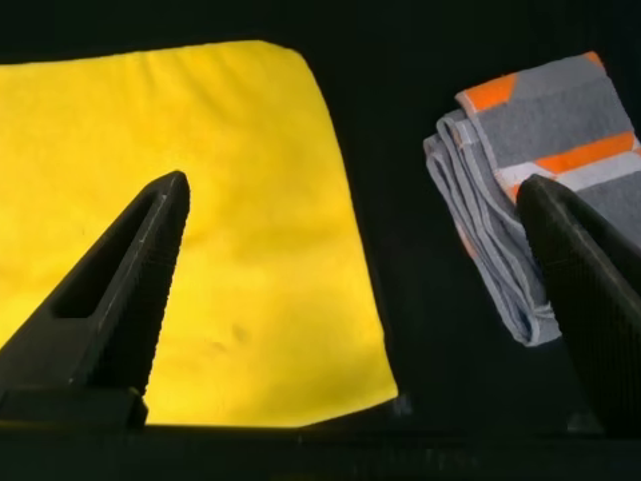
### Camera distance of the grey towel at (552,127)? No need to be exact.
About 36 centimetres

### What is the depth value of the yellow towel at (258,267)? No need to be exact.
About 28 centimetres

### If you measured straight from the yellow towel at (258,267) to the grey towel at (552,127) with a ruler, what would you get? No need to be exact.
About 26 centimetres

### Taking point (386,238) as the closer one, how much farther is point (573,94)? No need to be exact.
About 5 centimetres

